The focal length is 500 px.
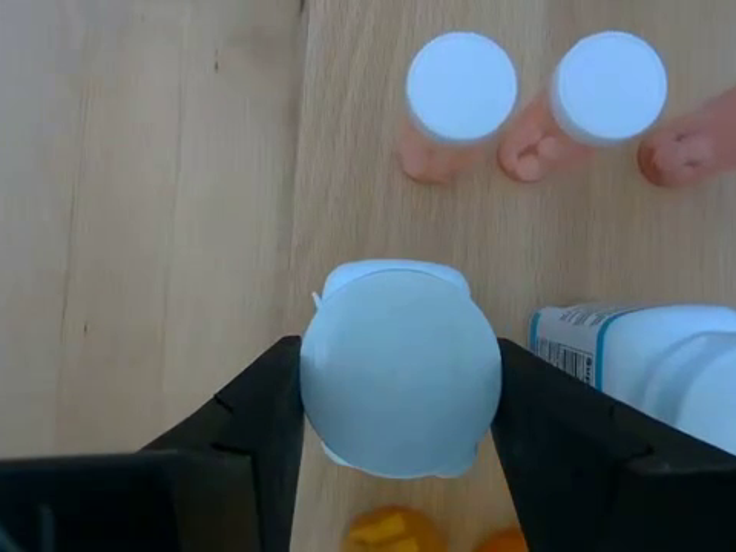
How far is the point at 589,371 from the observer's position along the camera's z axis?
13.3 centimetres

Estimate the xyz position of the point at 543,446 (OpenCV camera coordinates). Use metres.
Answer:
(0.028, 0.027, 0.079)

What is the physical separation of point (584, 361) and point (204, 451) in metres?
0.109

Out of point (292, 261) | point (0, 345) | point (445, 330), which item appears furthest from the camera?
point (0, 345)

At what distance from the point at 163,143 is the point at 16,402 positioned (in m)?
0.135

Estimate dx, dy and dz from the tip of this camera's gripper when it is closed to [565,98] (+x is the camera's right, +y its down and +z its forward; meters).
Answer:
(0.041, -0.063, 0.011)

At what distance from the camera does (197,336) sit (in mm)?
222

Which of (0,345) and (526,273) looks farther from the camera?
(0,345)

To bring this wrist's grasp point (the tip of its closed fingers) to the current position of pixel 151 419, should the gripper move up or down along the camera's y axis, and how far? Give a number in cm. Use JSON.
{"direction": "down", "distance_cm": 4.5}

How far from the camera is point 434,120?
0.394 feet

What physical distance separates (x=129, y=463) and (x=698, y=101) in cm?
21.9

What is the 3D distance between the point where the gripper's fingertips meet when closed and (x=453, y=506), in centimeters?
9.9

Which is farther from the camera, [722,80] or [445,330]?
[722,80]

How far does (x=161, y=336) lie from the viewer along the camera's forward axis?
0.221m

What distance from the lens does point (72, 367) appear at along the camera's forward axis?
219 millimetres

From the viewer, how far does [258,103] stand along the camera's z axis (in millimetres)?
225

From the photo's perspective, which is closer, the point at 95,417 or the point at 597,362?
the point at 597,362

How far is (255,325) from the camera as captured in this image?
0.223 m

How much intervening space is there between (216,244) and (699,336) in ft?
0.600

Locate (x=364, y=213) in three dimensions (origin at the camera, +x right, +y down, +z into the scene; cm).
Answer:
(-0.2, -2.3, 18.1)

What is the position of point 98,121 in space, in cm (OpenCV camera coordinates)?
(-12.3, -7.0, 22.2)

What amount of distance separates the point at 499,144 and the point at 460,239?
0.122 feet

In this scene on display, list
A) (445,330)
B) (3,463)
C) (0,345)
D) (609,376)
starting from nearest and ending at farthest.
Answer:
(3,463) → (445,330) → (609,376) → (0,345)

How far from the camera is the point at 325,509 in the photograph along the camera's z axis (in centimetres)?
18.0

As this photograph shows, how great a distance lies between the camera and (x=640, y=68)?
0.121m

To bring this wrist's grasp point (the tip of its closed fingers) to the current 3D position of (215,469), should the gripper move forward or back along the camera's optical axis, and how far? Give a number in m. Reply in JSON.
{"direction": "back", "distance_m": 0.055}

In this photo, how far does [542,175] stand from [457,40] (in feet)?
0.246
